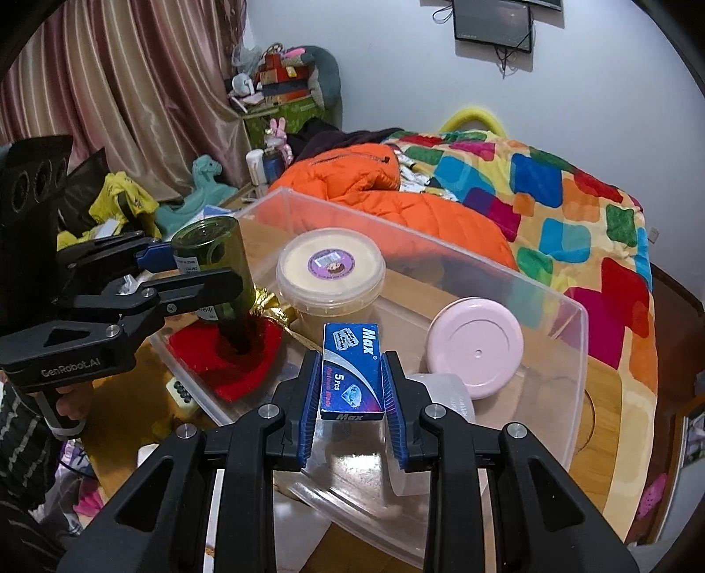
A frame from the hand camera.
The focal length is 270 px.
<question>Is the pink round case at (474, 346) farther from the camera than the cream tub at (331, 271), or is it the other way around?</question>
<answer>The cream tub</answer>
<question>So how much further back is the surface at (205, 198) than the surface at (353, 165), then?</question>
<answer>116.8 cm</answer>
<question>Please identify which of the surface at (428, 460) and the blue Max box at (351, 368) is nearest the camera.</question>
<answer>The surface at (428, 460)</answer>
<question>Say the depth of the surface at (343, 475).</question>
<answer>13.9 cm</answer>
<question>Estimate how far from the lens the surface at (320, 311) is.</question>
<answer>15.3 cm</answer>
<question>Estimate depth: the surface at (318, 156).</question>
<answer>45.4 cm</answer>
<question>How far is the surface at (360, 453) from where the picture was taken?</question>
<answer>14.9 cm</answer>
